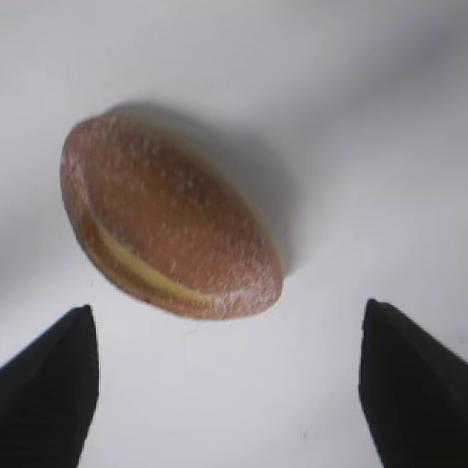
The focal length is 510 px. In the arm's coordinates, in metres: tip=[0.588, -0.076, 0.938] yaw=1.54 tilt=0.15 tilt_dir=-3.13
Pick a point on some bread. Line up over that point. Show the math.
Bread: pixel (167, 221)
Where the gripper would land: (225, 248)
Offset right in the image ≈ -0.020 m
Offset up in the image ≈ 0.010 m
Image right, in the arm's axes = (cos(yaw), sin(yaw)) = (cos(1.54), sin(1.54)) = (0.031, 1.000)
Image up, in the arm's axes = (-sin(yaw), cos(yaw)) = (-1.000, 0.031)
Move = offset right * image right + offset up * image up = -0.020 * (0.031, 1.000) + 0.010 * (-1.000, 0.031) = (-0.011, -0.020) m
Target = tip + move = (0.588, -0.076) + (-0.011, -0.020) = (0.577, -0.096) m
Length of the move = sqrt((-0.011)^2 + (-0.020)^2) = 0.023 m
Lined up already (within 0.02 m)? 0.023 >= 0.02, so no
